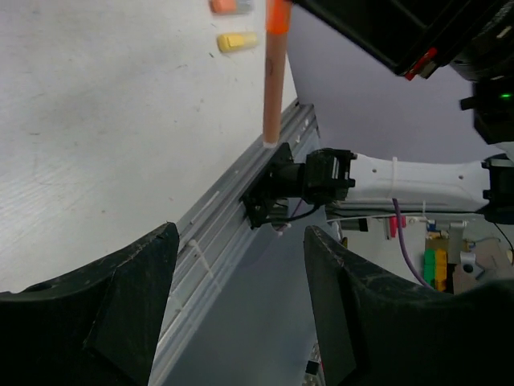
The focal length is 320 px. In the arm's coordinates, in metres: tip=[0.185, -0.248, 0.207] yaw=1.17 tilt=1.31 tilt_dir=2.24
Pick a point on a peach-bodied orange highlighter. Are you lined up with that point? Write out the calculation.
Peach-bodied orange highlighter: pixel (271, 98)
Spot straight below the gripper: (29, 232)
Offset right in the image ≈ 0.029 m
Offset up in the image ≈ 0.076 m
Image right, in the arm's axes = (cos(yaw), sin(yaw)) = (cos(1.17), sin(1.17)) = (0.390, 0.921)
Image up, in the arm's axes = (-sin(yaw), cos(yaw)) = (-0.921, 0.390)
Move = offset right × image right + offset up × image up = 0.029 × (0.390, 0.921) + 0.076 × (-0.921, 0.390) = (-0.059, 0.056) m
New position = tip + move = (0.185, -0.248) + (-0.059, 0.056) = (0.126, -0.192) m
Length of the move = √((-0.059)² + 0.056²) = 0.081 m
Lined up (within 0.02 m)? 0.081 ≥ 0.02, so no
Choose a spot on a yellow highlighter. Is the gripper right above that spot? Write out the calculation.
Yellow highlighter: pixel (233, 42)
Spot straight below the gripper: (29, 232)
Offset right in the image ≈ 0.237 m
Offset up in the image ≈ 0.283 m
Image right, in the arm's axes = (cos(yaw), sin(yaw)) = (cos(1.17), sin(1.17)) = (0.390, 0.921)
Image up, in the arm's axes = (-sin(yaw), cos(yaw)) = (-0.921, 0.390)
Move = offset right × image right + offset up × image up = 0.237 × (0.390, 0.921) + 0.283 × (-0.921, 0.390) = (-0.168, 0.329) m
New position = tip + move = (0.185, -0.248) + (-0.168, 0.329) = (0.017, 0.081) m
Length of the move = √((-0.168)² + 0.329²) = 0.369 m
Lined up (within 0.02 m)? 0.369 ≥ 0.02, so no
